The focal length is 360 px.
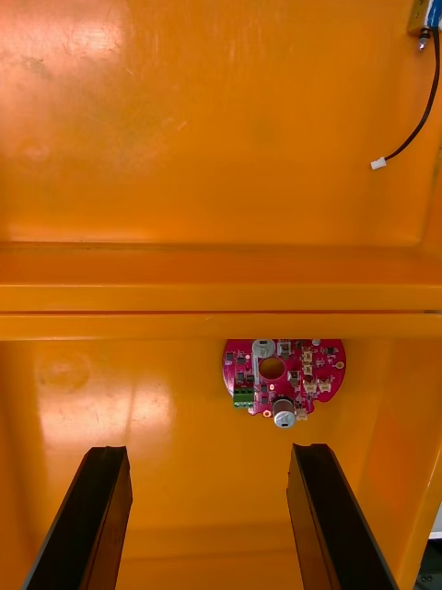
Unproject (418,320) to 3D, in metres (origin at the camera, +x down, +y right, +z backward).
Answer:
(0.019, 0.116, -0.201)

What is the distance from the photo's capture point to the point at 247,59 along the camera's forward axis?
0.207m

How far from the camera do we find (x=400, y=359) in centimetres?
27.5

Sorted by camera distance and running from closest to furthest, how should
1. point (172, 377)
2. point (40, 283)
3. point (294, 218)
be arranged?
1. point (40, 283)
2. point (294, 218)
3. point (172, 377)

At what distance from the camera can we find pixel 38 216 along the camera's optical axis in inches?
8.96

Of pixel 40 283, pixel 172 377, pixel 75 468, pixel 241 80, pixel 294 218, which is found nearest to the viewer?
pixel 40 283

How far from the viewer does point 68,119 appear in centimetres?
21.0

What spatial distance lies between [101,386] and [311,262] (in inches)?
7.06

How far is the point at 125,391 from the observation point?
27.8cm

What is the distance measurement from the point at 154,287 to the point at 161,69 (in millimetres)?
126

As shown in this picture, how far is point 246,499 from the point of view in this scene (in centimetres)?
32.6

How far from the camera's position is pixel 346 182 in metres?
0.236

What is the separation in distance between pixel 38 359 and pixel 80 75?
7.49 inches

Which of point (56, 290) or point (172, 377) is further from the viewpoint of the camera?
point (172, 377)

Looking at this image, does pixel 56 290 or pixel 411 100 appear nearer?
pixel 56 290

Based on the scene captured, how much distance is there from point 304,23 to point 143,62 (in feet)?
0.309

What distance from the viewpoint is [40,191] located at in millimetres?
223

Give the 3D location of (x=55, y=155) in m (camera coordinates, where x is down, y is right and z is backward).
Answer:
(-0.079, -0.094, -0.216)

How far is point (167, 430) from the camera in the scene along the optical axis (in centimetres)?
29.3

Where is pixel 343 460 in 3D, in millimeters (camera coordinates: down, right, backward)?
(155, 116, -319)

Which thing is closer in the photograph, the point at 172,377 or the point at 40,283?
the point at 40,283

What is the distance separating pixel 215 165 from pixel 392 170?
11.7cm

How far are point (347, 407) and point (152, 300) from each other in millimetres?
204
